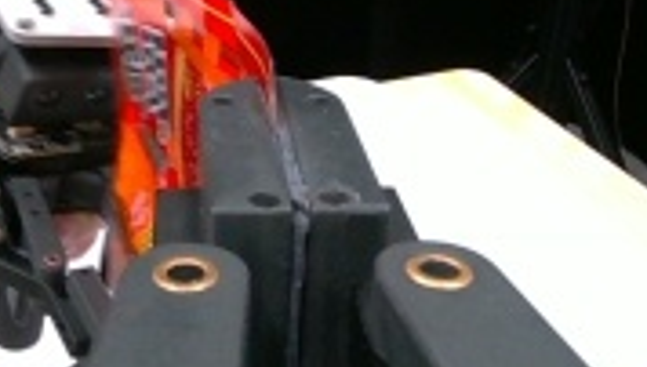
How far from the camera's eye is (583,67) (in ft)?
5.542

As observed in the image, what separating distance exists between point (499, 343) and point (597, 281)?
0.476 metres

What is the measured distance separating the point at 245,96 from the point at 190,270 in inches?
1.75

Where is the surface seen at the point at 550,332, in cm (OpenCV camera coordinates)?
(1.7, 1.1, 6.8)

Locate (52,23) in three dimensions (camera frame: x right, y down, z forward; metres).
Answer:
(-0.095, -0.056, 0.264)

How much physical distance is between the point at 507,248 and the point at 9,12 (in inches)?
14.52

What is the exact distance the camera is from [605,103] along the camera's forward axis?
5.613 ft

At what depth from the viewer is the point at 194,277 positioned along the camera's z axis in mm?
72

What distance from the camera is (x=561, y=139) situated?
68.8 cm

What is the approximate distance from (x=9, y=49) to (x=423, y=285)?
23.5 centimetres

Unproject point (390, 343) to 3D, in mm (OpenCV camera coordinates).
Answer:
(5, 13, 72)

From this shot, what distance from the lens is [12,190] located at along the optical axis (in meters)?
0.264

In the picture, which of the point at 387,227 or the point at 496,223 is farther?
the point at 496,223

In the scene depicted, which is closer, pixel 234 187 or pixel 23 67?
pixel 234 187

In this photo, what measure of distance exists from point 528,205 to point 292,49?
973 mm

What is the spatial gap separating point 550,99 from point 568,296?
4.122 feet

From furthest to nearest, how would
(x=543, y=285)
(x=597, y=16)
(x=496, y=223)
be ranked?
1. (x=597, y=16)
2. (x=496, y=223)
3. (x=543, y=285)

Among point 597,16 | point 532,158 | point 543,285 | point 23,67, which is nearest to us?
point 23,67

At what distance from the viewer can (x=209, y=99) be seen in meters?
0.110

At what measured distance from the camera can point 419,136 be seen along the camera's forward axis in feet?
2.125

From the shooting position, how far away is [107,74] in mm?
289

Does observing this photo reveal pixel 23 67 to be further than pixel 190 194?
Yes

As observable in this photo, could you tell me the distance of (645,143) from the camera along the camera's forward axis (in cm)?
184.5
